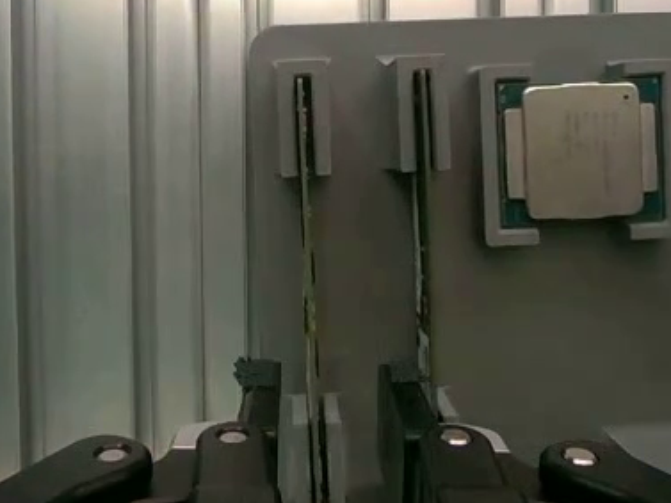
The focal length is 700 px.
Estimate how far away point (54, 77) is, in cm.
23.9
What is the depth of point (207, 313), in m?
0.241
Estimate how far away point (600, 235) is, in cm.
23.6
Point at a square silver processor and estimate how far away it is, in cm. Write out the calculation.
Location: (581, 128)
Edges: (576, 84), (588, 217)
Apparent span = √((588 - 576)² + (217 - 84)²) = 134 px
Actual span ≈ 4.2 cm
Distance = focal length × actual span / apparent span = 700 × 4.2 / 134 = 21.9 cm
